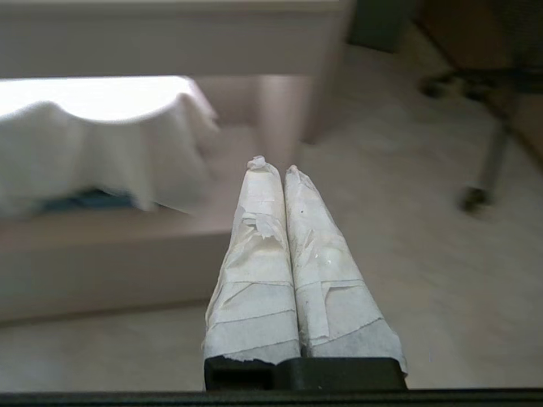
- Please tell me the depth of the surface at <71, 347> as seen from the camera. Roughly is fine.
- 1.0 meters
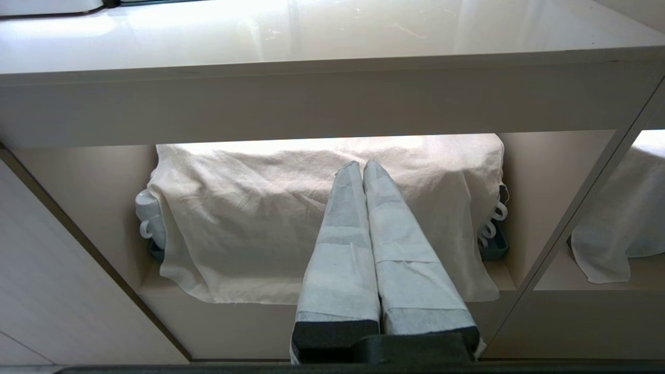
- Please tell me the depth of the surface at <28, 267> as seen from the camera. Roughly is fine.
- 0.7 meters
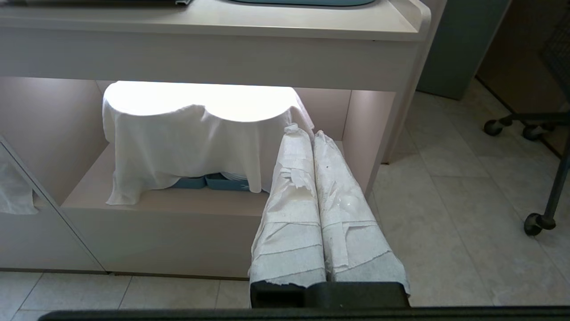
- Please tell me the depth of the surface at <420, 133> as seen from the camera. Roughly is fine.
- 1.8 meters
